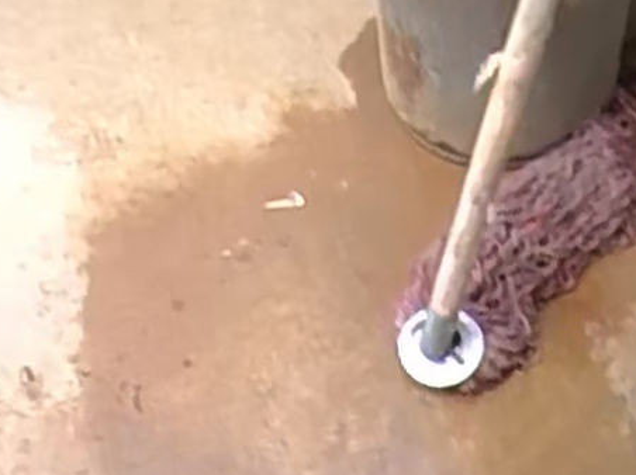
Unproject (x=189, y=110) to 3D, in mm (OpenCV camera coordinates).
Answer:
(-141, -141, 1156)

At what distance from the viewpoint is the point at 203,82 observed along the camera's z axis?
1.146 meters

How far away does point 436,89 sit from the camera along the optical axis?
39.66 inches

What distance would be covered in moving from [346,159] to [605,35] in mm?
300

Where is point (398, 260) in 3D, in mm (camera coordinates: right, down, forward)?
(78, 22, 994)

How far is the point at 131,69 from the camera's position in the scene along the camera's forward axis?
3.848ft

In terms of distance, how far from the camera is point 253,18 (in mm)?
1145

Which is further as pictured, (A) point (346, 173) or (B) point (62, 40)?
(B) point (62, 40)

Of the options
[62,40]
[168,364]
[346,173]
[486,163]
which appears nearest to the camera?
[486,163]

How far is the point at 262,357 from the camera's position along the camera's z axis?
0.973 m

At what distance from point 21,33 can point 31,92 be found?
0.085 metres

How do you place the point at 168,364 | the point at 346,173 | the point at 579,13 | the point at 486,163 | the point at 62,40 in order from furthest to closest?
the point at 62,40, the point at 346,173, the point at 168,364, the point at 579,13, the point at 486,163

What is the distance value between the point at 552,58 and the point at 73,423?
1.785 ft

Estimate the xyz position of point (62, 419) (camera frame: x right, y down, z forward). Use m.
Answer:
(-0.226, 0.161, 0.963)

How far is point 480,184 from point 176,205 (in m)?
0.376

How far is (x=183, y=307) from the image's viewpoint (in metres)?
1.008

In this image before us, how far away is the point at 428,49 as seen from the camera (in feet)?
3.198

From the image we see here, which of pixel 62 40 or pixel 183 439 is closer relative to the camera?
pixel 183 439

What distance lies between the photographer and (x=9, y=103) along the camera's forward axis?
46.01 inches

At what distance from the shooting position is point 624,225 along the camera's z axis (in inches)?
39.06

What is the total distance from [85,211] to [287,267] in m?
0.220

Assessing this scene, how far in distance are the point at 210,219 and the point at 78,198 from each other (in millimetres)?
141

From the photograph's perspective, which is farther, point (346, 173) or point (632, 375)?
point (346, 173)
